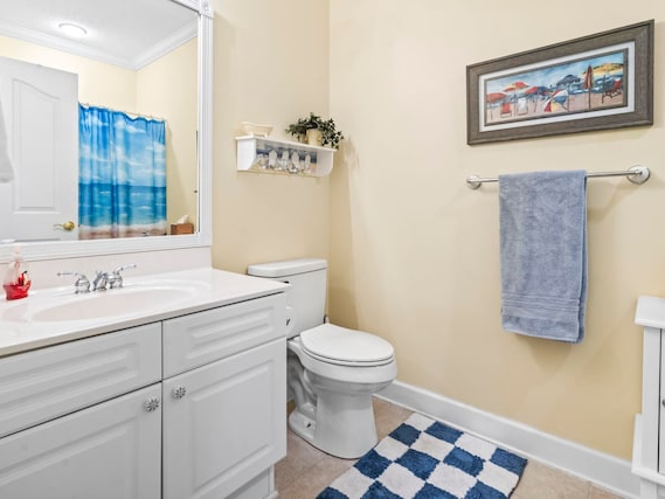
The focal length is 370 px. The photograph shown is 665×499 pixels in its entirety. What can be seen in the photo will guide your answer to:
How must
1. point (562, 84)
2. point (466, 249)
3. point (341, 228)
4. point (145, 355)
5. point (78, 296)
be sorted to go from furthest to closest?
point (341, 228) → point (466, 249) → point (562, 84) → point (78, 296) → point (145, 355)

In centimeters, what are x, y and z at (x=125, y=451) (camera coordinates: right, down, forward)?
(-54, 53, 98)

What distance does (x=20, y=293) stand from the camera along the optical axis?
118cm

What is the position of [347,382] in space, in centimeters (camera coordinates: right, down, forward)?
(6, 56, 155)

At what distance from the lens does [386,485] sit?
1472 millimetres

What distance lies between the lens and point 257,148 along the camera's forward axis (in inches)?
74.1

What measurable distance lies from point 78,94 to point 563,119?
187 centimetres

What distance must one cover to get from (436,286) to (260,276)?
2.98 feet

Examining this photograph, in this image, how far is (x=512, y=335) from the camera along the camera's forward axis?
66.6 inches

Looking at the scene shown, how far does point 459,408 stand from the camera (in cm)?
186

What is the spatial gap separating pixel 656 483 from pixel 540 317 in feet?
1.99

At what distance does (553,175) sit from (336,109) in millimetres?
1341

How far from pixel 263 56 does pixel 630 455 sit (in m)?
2.41

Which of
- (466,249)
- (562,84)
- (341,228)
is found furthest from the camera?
(341,228)

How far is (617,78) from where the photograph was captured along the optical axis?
4.53 feet

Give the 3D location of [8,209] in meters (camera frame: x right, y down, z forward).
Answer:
(-1.06, -0.13, 1.24)

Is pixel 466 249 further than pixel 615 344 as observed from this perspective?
Yes

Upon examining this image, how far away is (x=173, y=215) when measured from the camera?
1649 millimetres

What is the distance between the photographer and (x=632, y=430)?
141cm

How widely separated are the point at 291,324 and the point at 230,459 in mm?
742

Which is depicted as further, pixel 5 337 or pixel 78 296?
pixel 78 296

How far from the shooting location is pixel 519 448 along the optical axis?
1.67 m

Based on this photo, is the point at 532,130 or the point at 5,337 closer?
the point at 5,337
